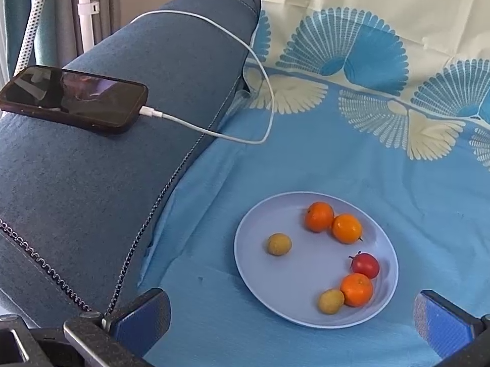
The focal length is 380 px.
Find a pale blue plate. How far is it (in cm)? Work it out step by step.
Pixel: (255, 269)
Edge pixels: (239, 222), (392, 298)
Apparent span = √((392 - 239)² + (298 - 222)²) = 171 px
Real span ≈ 19.2 cm
Depth = focal length · real span / apparent span = 380 · 19.2 / 171 = 42.7 cm
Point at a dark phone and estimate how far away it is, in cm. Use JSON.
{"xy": [73, 100], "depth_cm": 30.7}
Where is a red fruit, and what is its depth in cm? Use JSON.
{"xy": [364, 265], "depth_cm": 42.1}
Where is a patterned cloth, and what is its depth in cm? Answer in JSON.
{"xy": [457, 32], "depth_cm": 61.4}
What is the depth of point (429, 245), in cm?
49.0
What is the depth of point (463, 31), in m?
0.610
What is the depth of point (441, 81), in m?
0.667
